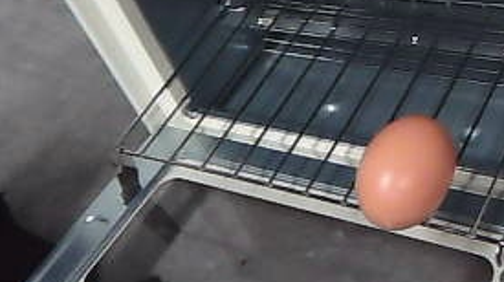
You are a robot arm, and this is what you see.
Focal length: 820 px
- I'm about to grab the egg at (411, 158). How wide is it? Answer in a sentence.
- Side to side, the width of the egg at (411, 158) is about 4.1 centimetres.
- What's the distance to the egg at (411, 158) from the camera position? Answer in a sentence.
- In this image, the depth of the egg at (411, 158) is roughly 37.4 centimetres.
